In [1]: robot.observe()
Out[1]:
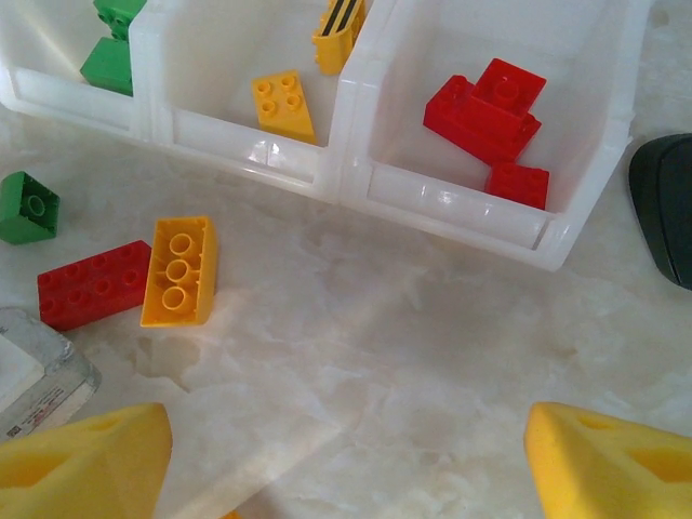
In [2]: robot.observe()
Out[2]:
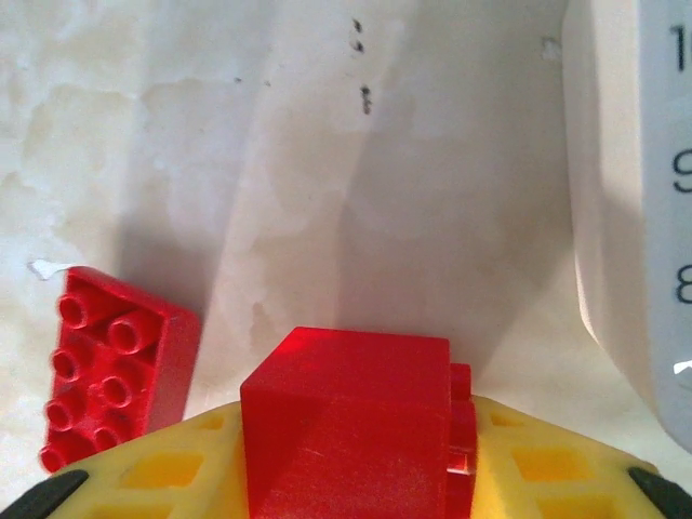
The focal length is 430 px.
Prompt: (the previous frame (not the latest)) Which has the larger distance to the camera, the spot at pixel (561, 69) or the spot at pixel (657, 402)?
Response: the spot at pixel (561, 69)

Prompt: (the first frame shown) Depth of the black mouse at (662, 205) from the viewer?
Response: 0.227 meters

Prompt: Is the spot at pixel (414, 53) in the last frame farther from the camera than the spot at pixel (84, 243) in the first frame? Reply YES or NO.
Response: NO

